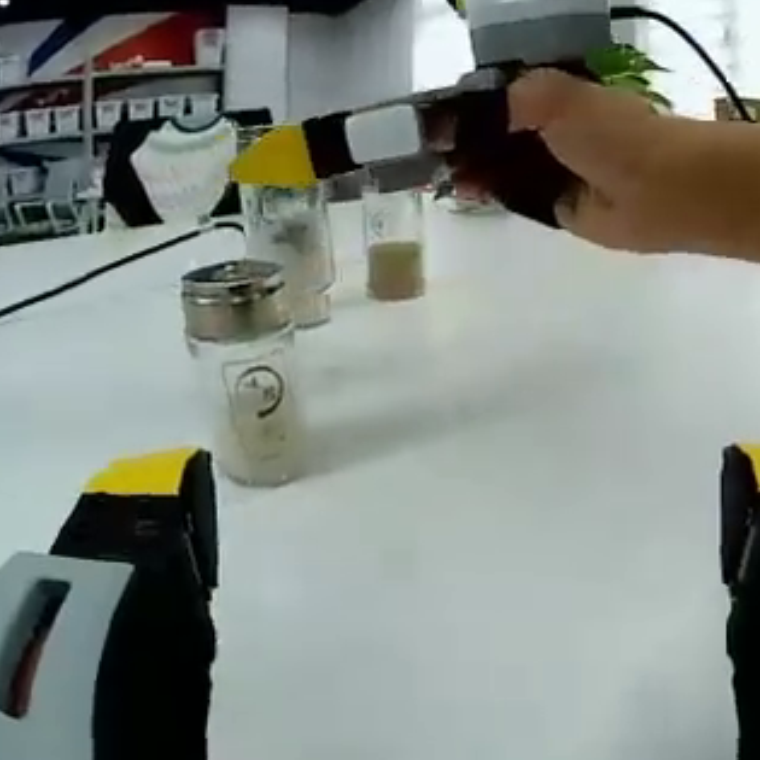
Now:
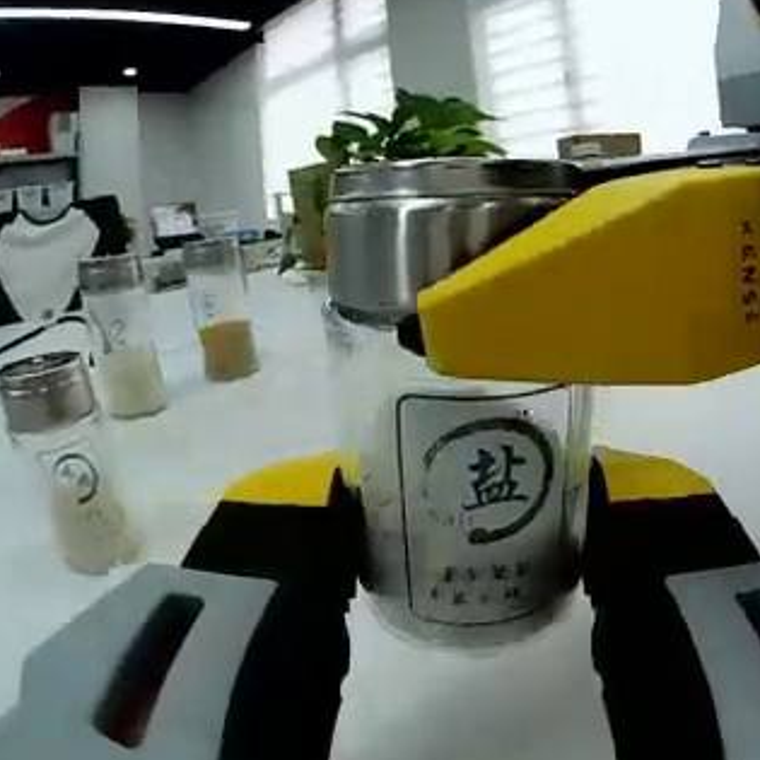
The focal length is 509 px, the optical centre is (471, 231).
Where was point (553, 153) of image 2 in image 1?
[711, 113]
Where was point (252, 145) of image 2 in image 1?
[403, 70]
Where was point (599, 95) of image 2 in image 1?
[758, 58]
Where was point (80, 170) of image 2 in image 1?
[226, 83]
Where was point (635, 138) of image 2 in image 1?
out of view
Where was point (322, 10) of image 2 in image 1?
out of view
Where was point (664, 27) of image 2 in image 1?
out of view
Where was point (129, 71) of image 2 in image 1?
out of view
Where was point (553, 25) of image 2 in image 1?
out of view
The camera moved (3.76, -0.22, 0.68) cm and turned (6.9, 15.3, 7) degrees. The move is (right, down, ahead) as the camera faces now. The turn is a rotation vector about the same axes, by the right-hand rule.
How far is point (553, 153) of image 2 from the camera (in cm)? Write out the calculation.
Same point in image 1: (711, 113)
Lens distortion: too large to triangulate
Depth by eye ≈ 257.4 cm
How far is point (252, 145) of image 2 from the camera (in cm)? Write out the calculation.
Same point in image 1: (403, 70)
Lens distortion: too large to triangulate
Depth by eye ≈ 425.0 cm
